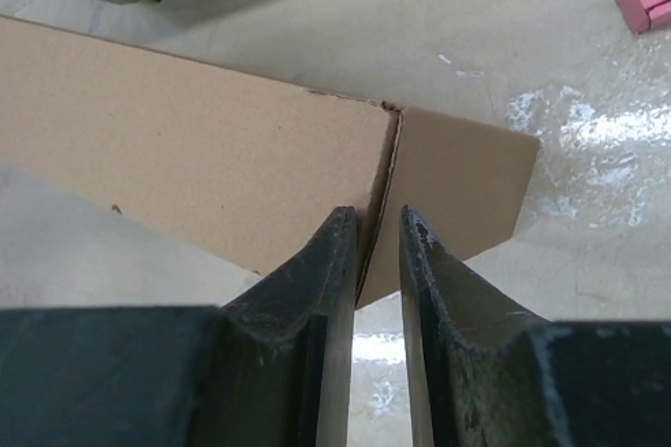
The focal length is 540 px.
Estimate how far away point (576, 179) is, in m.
0.30
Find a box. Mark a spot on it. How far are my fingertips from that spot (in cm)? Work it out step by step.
Where the fingertips would meet: at (378, 219), depth ≈ 14.9 cm
Box: at (231, 160), depth ≈ 16.9 cm
Ahead = object depth - fingertip depth = 16.9 - 14.9 = 2.0 cm
Right of the fingertips ≈ -4.6 cm
Down from the fingertips ≈ -1.6 cm
Total distance = sqrt(ahead^2 + right^2 + down^2) = sqrt(2.0^2 + (-4.6)^2 + (-1.6)^2) = 5.3 cm
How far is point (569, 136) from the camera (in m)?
0.30
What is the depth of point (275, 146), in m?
0.16
